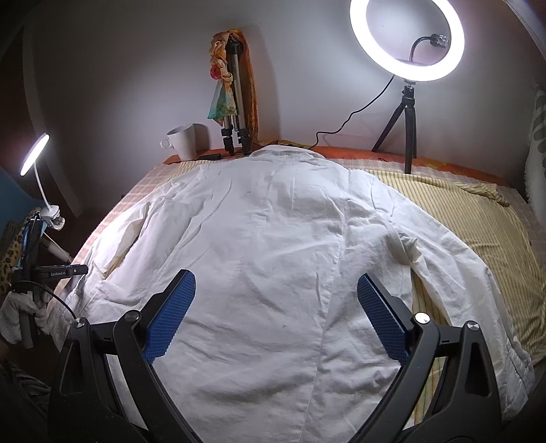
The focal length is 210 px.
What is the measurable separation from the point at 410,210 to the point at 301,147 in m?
0.332

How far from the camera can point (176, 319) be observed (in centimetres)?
8.2

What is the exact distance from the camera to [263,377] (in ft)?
0.489

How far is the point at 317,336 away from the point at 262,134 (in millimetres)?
511

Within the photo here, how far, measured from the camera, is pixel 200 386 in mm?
140

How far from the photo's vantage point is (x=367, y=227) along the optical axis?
257mm

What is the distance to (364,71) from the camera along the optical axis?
14.47 inches

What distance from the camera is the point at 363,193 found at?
0.339 m

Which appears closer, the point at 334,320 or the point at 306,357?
the point at 306,357

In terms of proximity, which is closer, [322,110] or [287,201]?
[287,201]

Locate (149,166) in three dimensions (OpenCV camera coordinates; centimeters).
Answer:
(-49.6, -19.5, 72.8)

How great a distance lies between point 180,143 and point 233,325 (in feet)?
1.702

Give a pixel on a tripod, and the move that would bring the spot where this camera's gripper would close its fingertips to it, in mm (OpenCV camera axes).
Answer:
(239, 95), offset (-82, -320, 309)

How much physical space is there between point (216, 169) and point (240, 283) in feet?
1.032

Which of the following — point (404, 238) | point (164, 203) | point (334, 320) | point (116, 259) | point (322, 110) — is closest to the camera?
point (334, 320)

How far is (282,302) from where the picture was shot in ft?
0.686

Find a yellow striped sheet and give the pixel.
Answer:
[461, 218]

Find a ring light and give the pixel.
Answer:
[406,37]

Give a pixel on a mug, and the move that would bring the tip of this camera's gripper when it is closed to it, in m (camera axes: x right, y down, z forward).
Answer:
(182,139), offset (-0.258, -0.249, 0.401)

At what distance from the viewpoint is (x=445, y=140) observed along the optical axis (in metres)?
0.410

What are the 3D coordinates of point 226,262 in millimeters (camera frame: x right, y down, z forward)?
(-59, 61, 261)
